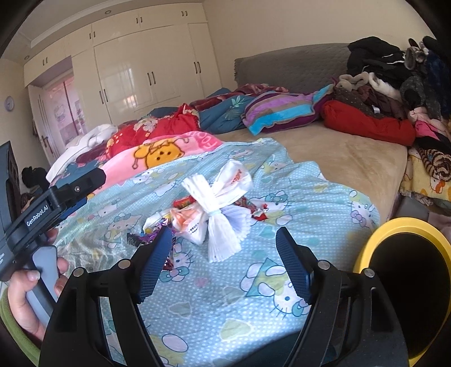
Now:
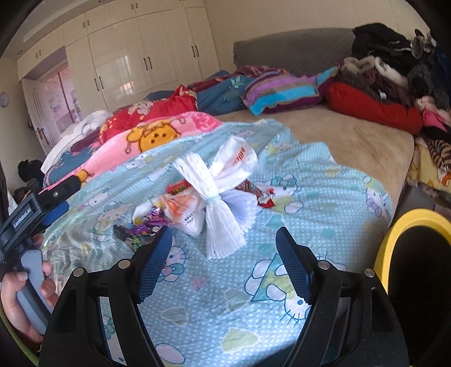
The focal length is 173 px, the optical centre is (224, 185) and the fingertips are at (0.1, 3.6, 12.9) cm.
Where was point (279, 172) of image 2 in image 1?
[273, 189]
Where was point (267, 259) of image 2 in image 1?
[259, 263]
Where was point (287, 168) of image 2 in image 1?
[280, 186]
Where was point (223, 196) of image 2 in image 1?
[223, 210]
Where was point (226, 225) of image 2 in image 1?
[225, 234]
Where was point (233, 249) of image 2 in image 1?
[231, 253]
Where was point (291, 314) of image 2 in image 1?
[279, 308]
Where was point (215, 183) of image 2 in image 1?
[216, 199]
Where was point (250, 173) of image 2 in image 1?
[246, 191]
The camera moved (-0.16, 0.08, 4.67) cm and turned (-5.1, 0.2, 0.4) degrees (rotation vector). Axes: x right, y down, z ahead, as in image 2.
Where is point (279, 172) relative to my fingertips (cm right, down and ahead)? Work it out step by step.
In image 1: (273, 189)
Lens distortion: small
With the camera's turn undone = (273, 189) rotated by (5.1, -0.2, -0.4) degrees = (272, 173)
Disparity in x = 272 - 279 = -7 px, too small to triangulate
Estimated depth ≈ 32.8 cm
Right of the camera ≈ 10.9 cm
Down from the camera ≈ -2.5 cm
From the fingertips = (right, down, depth) - fingertips = (10.9, -2.5, 32.8) - (0.1, 3.6, 12.9) = (10.8, -6.1, 19.9) cm
Between the fingers? no
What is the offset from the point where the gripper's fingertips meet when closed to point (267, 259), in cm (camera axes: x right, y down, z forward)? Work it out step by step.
In image 1: (259, 263)
Lens distortion: too large to triangulate
Estimated depth ≈ 19.2 cm
Right of the camera ≈ 5.2 cm
Down from the camera ≈ 9.0 cm
From the fingertips = (right, down, depth) - fingertips = (5.2, 9.0, 19.2) - (0.1, 3.6, 12.9) = (5.1, 5.4, 6.3) cm
Between the fingers? no
